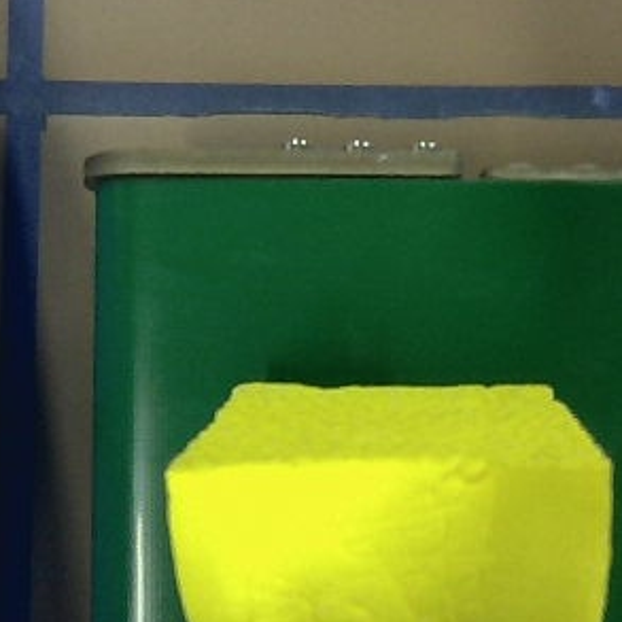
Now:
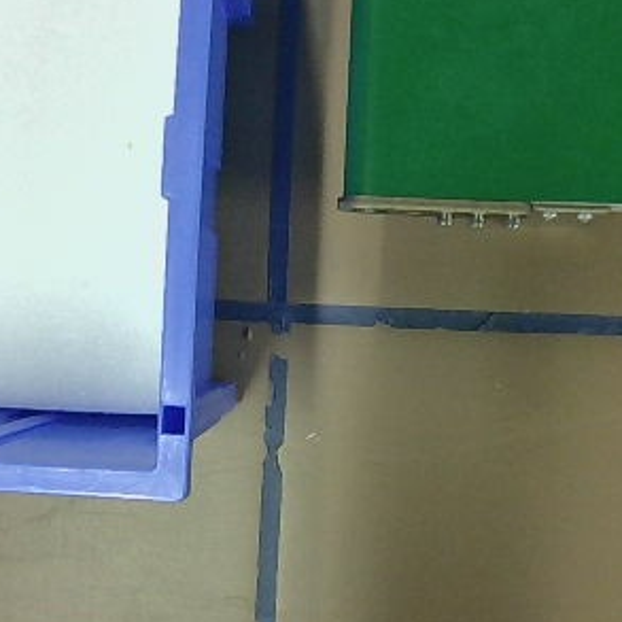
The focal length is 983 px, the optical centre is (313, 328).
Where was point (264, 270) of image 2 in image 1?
out of view
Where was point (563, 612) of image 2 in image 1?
out of view
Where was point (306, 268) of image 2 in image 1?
out of view
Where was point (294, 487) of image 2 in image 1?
out of view
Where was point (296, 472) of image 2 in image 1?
out of view
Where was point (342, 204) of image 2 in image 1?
out of view
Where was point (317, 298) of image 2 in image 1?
out of view
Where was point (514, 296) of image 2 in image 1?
out of view
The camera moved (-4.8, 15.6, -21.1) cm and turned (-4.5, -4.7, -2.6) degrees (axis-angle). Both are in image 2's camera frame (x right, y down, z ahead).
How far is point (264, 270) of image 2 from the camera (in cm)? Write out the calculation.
Same point in image 1: out of view, so can't triangulate
Depth by eye ~ 49.1 cm
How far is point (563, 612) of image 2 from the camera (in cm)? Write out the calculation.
Same point in image 1: out of view, so can't triangulate
Depth by eye ~ 48.5 cm
